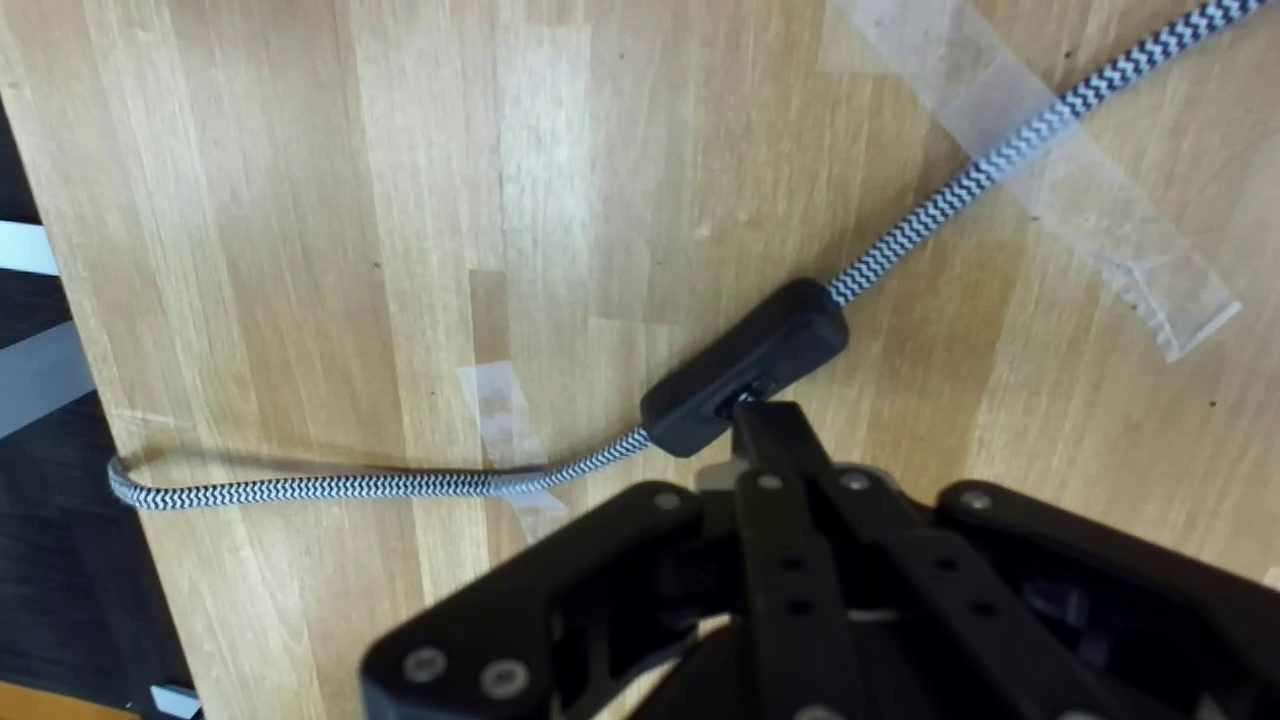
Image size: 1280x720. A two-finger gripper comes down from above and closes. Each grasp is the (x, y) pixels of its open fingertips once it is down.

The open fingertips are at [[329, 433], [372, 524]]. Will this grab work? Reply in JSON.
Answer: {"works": true}

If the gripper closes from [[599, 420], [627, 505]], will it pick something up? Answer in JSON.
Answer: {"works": false, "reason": "off_balance"}

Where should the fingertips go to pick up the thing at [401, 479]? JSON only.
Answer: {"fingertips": [[350, 441], [382, 517]]}

